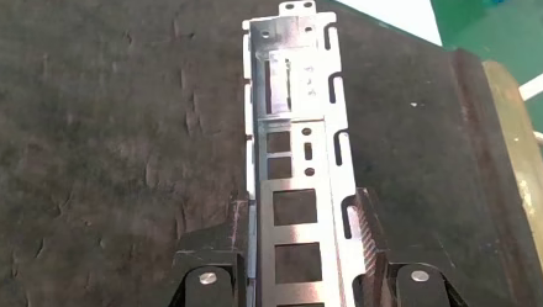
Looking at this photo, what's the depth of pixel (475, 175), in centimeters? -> 31.5
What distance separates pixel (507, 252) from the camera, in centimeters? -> 30.1
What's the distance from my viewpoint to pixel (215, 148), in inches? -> 8.5
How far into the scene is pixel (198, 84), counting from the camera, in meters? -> 0.224
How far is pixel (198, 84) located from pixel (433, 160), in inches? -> 5.7
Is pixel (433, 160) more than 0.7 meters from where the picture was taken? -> no
